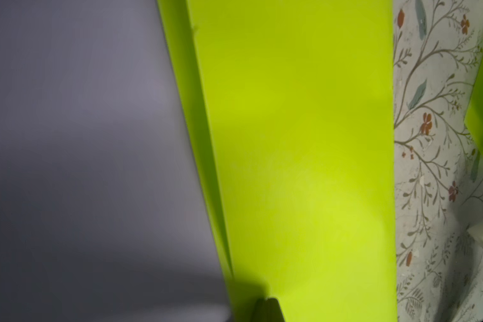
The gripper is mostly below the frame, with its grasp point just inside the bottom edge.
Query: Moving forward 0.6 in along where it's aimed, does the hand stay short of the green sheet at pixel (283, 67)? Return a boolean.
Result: true
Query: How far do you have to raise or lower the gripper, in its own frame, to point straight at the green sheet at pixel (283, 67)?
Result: 3.5 in up
